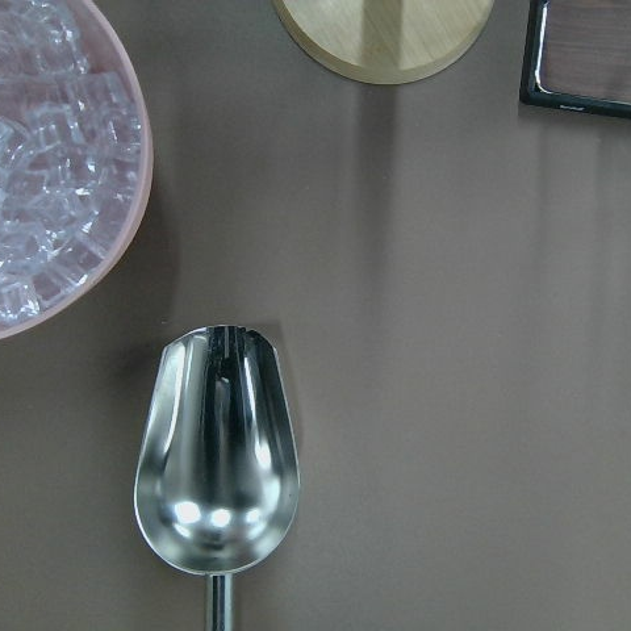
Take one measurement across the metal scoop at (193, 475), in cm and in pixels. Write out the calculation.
Real span ≈ 9.7 cm
Edge pixels: (136, 471), (299, 484)
Apparent span = √((299 - 136)² + (484 - 471)²) = 164 px
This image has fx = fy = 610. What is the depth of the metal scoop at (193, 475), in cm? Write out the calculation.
Depth = focal length · real span / apparent span = 610 · 9.7 / 164 = 36.1 cm
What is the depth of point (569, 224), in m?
0.413
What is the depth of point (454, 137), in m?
0.403
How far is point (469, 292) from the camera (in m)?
0.409
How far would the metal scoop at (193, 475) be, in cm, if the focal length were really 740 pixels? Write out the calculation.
Depth = focal length · real span / apparent span = 740 · 9.7 / 164 = 43.8 cm
